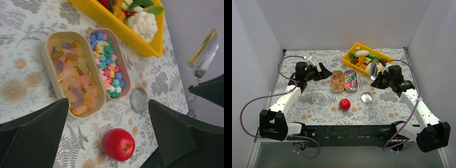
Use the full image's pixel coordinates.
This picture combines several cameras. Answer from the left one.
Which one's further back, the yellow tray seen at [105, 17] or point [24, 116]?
yellow tray seen at [105, 17]

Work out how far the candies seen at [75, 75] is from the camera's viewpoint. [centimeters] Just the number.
31.2

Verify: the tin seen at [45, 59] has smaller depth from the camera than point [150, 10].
yes

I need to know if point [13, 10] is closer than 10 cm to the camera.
no

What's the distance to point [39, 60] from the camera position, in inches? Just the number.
11.3

